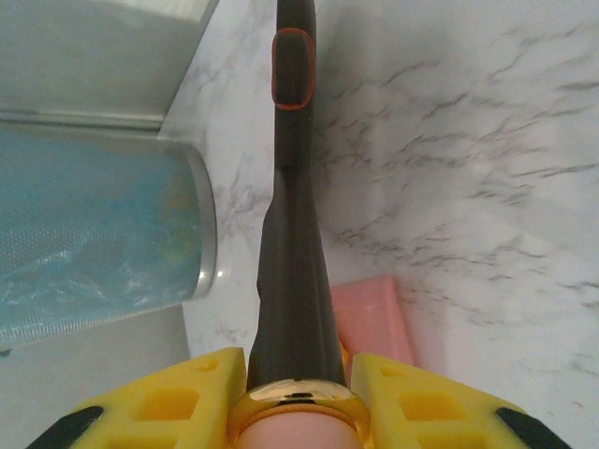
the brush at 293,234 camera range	12 cm.
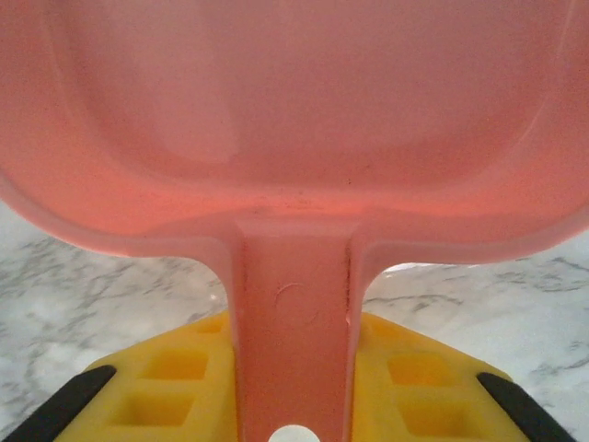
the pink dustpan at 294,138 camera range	9 cm.
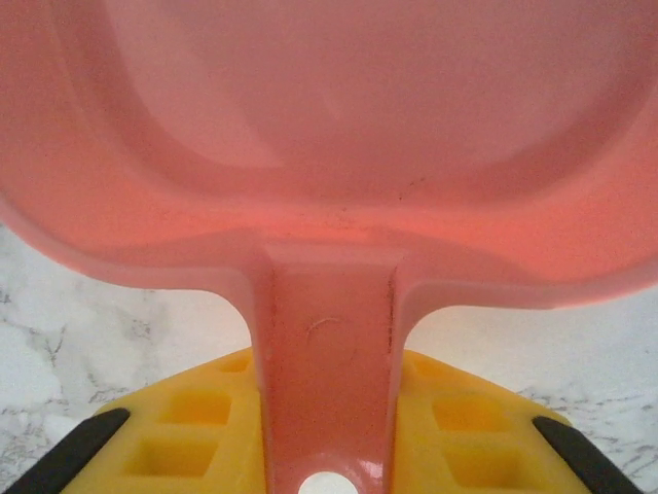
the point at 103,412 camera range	6 cm.
